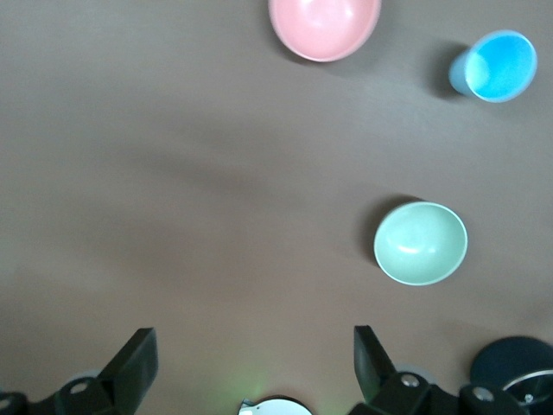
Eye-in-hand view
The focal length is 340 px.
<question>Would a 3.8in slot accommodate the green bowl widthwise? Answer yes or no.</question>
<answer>No</answer>
